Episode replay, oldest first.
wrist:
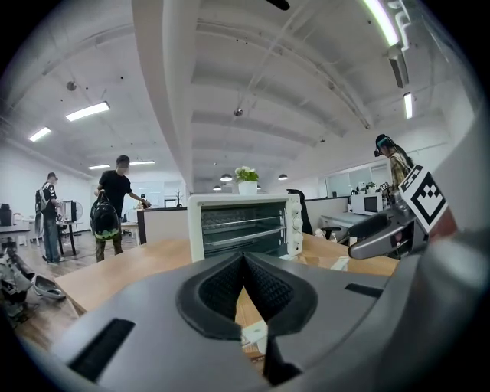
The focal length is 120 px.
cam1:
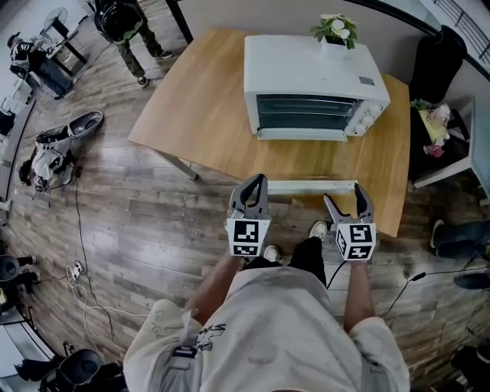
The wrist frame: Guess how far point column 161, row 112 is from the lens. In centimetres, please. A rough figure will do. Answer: 101 cm.
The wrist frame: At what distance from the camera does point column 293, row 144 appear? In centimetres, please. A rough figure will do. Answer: 471 cm.
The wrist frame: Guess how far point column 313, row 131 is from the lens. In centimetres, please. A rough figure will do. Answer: 370 cm.
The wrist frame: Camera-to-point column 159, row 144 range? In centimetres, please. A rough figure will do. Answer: 376 cm.
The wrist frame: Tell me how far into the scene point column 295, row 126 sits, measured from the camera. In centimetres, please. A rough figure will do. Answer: 354 cm.
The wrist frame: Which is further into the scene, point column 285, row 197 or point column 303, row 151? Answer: Point column 303, row 151.
